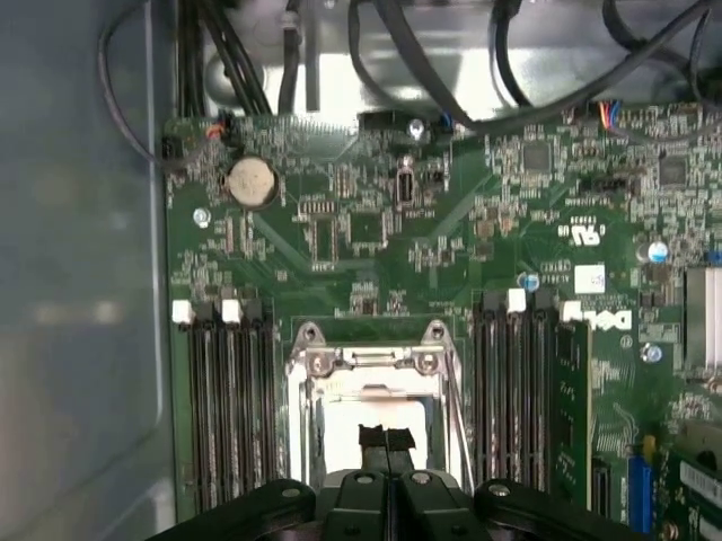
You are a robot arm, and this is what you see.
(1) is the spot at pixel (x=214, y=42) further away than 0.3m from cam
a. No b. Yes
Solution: a. No
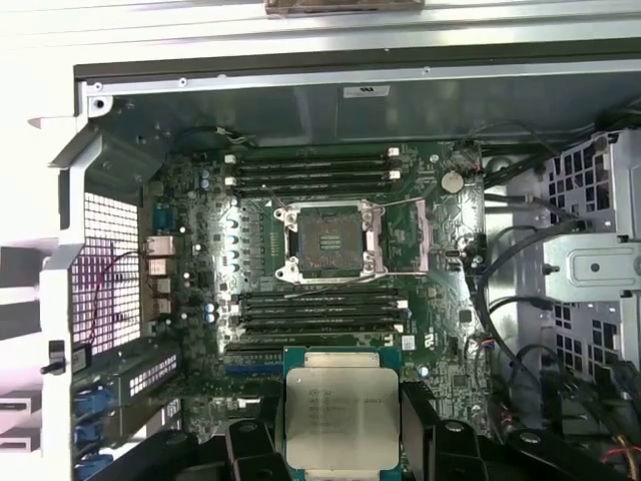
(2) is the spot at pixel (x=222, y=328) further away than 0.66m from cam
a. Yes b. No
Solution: b. No
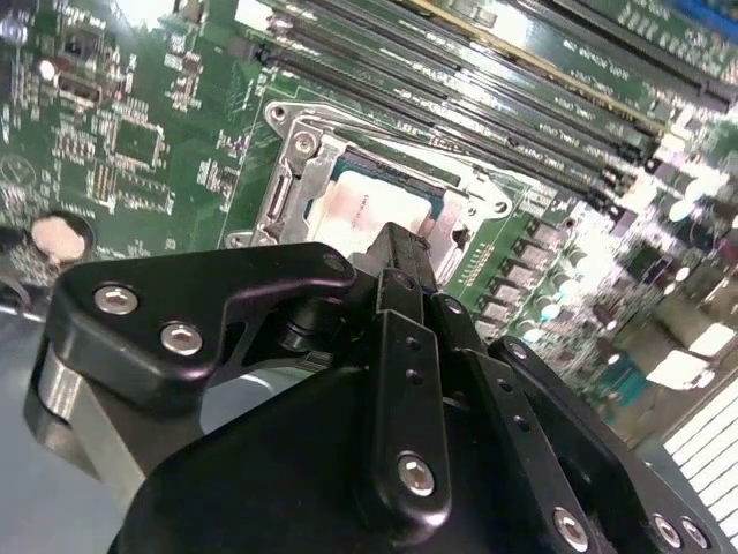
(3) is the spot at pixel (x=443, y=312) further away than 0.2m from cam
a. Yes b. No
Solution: b. No
